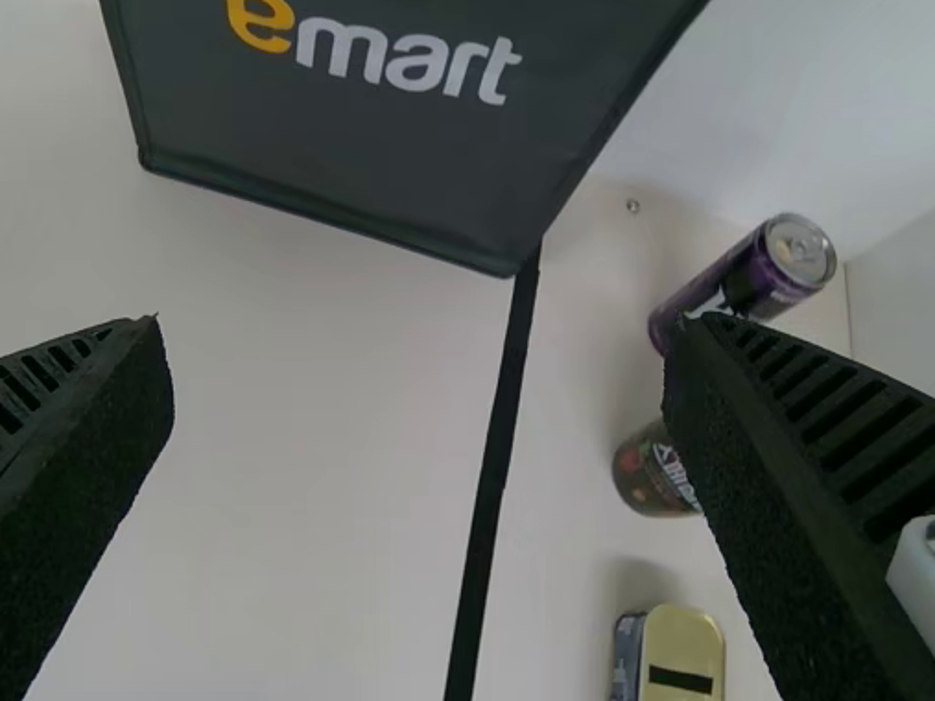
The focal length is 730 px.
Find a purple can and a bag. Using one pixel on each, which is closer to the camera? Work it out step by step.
Purple can: at (786, 261), depth ≈ 46.2 cm
Bag: at (397, 45), depth ≈ 36.4 cm
Compare the depths: 36.4 < 46.2
Closer: bag
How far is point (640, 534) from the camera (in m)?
0.52
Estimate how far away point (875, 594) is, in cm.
6.3
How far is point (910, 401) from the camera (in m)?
0.08
